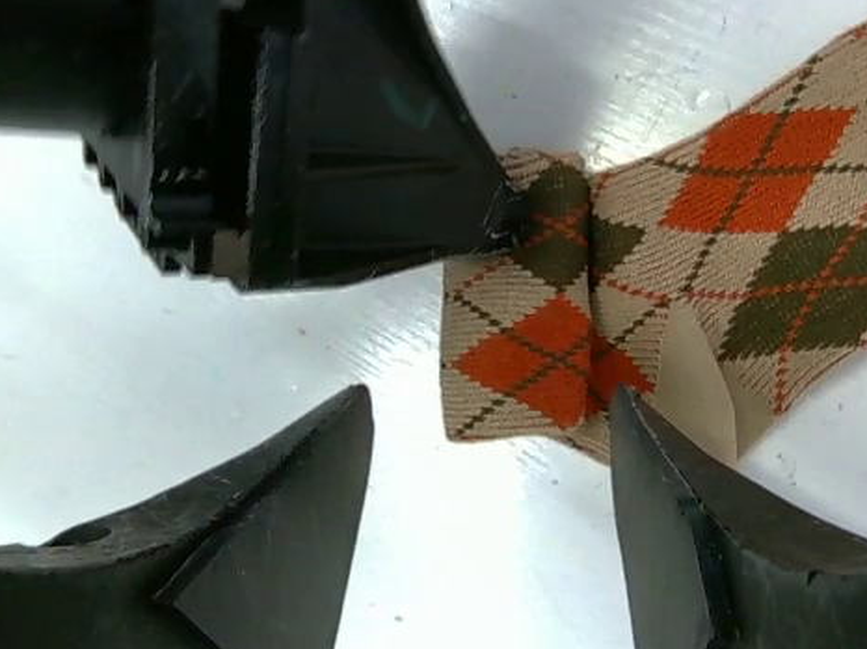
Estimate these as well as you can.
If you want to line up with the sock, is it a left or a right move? right
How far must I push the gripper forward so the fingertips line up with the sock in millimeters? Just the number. 63
